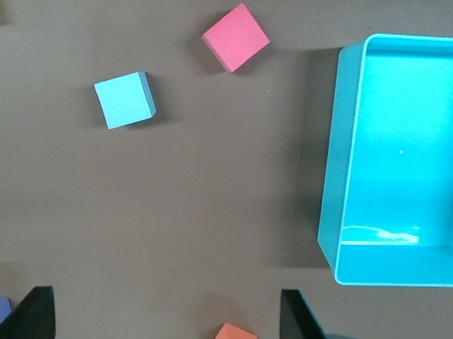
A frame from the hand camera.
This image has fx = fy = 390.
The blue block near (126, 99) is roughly 6.4 cm across.
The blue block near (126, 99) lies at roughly 48.4 cm from the camera.
